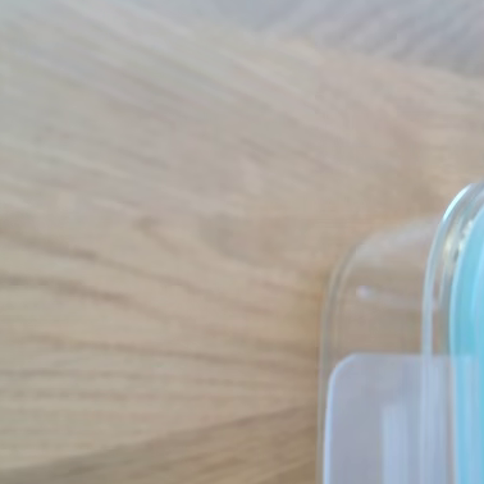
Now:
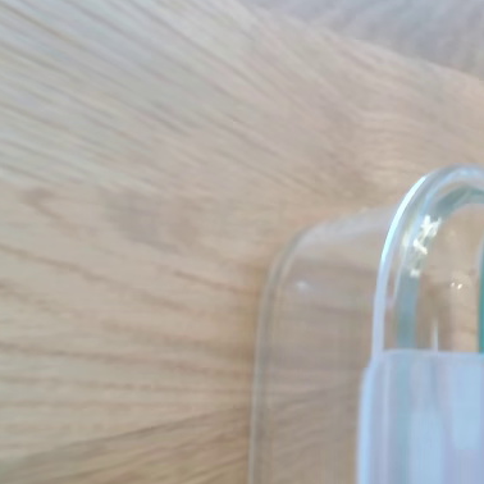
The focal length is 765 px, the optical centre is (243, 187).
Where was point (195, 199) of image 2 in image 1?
[277, 219]
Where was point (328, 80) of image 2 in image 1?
[392, 105]
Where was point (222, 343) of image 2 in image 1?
[307, 346]
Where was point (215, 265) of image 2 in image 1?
[297, 277]
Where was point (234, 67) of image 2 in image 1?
[306, 101]
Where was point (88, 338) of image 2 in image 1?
[193, 342]
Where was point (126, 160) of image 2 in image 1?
[216, 189]
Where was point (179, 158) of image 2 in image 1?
[262, 184]
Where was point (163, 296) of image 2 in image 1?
[253, 305]
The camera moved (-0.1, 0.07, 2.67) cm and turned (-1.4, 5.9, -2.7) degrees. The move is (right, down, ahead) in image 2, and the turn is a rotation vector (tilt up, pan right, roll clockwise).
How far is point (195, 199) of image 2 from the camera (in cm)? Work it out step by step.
In image 1: (277, 219)
Lens distortion: small
Corrected for the turn = (277, 219) rotated by (1.4, -5.9, 2.7) degrees = (197, 200)
Parallax in x = 197 - 195 = 2 px, too small to triangulate
Depth by eye ≈ 18.5 cm
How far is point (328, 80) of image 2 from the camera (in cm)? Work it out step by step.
In image 1: (392, 105)
Lens distortion: small
Corrected for the turn = (392, 105) rotated by (1.4, -5.9, 2.7) degrees = (316, 93)
Parallax in y = 93 - 80 = 13 px
Pixels from centre = 93 - 187 = -94 px
Depth = (focal length * move down - pixels from centre * move ahead) / parallax = (765 * 0.07 - (-94) * 2.67) / 13 = (53.55 - (-250.98)) / 13 = 304.53 / 13 = 23.4 cm
